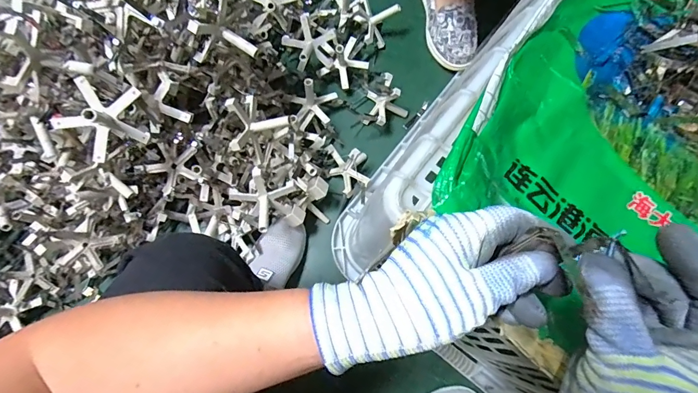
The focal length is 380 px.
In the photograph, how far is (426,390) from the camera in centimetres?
68.5

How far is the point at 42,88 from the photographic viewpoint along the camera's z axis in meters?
0.49

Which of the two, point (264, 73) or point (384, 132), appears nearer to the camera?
point (264, 73)

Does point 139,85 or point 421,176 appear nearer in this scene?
point 421,176

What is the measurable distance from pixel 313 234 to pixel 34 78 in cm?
48.4

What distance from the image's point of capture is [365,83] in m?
0.82

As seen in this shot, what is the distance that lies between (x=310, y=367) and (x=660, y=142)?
415mm

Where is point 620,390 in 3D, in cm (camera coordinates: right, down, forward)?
(13.9, 9.9, 19.5)

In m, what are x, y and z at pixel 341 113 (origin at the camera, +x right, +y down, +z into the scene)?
(-0.016, -0.175, 0.799)

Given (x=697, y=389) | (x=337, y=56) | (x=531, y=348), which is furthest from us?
(x=337, y=56)

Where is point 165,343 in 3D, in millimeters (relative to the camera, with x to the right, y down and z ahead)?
(-109, 87, 224)

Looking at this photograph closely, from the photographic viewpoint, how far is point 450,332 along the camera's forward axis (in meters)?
0.21

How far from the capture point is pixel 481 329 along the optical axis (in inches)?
17.87

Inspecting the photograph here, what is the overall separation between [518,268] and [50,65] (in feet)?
1.90

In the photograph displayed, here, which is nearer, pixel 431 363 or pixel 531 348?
pixel 531 348

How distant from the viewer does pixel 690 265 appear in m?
0.20

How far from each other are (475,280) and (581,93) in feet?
0.95

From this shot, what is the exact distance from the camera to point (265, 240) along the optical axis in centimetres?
71.1

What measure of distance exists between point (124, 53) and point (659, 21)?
0.65m

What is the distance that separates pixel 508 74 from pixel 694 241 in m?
0.23

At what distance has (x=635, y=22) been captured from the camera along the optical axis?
0.41m

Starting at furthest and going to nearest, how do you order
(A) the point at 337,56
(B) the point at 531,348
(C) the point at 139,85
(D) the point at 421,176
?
(A) the point at 337,56, (C) the point at 139,85, (D) the point at 421,176, (B) the point at 531,348

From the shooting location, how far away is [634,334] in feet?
0.65
